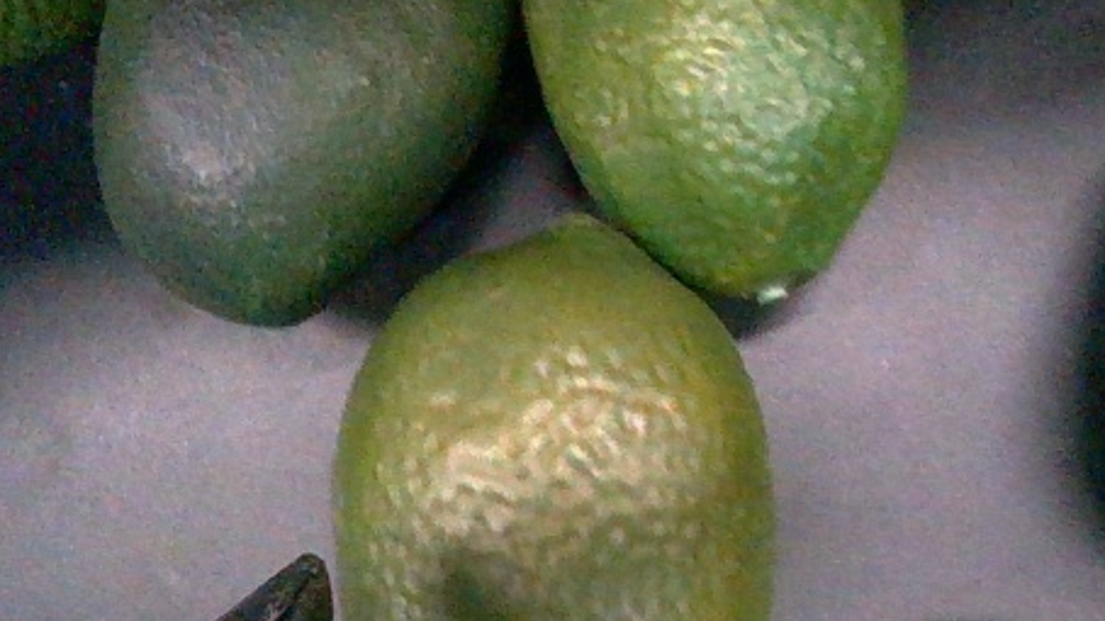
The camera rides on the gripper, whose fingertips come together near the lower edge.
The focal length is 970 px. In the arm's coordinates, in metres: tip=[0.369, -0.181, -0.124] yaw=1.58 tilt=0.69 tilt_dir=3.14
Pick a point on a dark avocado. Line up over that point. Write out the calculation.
Dark avocado: pixel (295, 54)
Spot straight below the gripper: (704, 587)
Gap right in the picture ≈ -0.056 m
Gap up in the picture ≈ 0.071 m
Picture right, in the arm's axes = (cos(yaw), sin(yaw)) = (cos(1.58), sin(1.58)) = (-0.009, 1.000)
Picture up, in the arm's axes = (-sin(yaw), cos(yaw)) = (-1.000, -0.009)
Move = gap right × picture right + gap up × picture up = -0.056 × (-0.009, 1.000) + 0.071 × (-1.000, -0.009) = (-0.070, -0.057) m
Goal = tip + move = (0.369, -0.181) + (-0.070, -0.057) = (0.299, -0.238) m
Distance to move = √((-0.070)² + (-0.057)²) = 0.090 m
Lined up already (within 0.02 m)? 0.090 ≥ 0.02, so no
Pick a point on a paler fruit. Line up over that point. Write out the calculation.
Paler fruit: pixel (551, 517)
Spot straight below the gripper: (704, 587)
Gap right in the picture ≈ -0.020 m
Gap up in the picture ≈ 0.008 m
Picture right, in the arm's axes = (cos(yaw), sin(yaw)) = (cos(1.58), sin(1.58)) = (-0.009, 1.000)
Picture up, in the arm's axes = (-sin(yaw), cos(yaw)) = (-1.000, -0.009)
Move = gap right × picture right + gap up × picture up = -0.020 × (-0.009, 1.000) + 0.008 × (-1.000, -0.009) = (-0.008, -0.020) m
Goal = tip + move = (0.369, -0.181) + (-0.008, -0.020) = (0.361, -0.201) m
Distance to move = √((-0.008)² + (-0.020)²) = 0.022 m
Lined up already (within 0.02 m)? 0.022 ≥ 0.02, so no
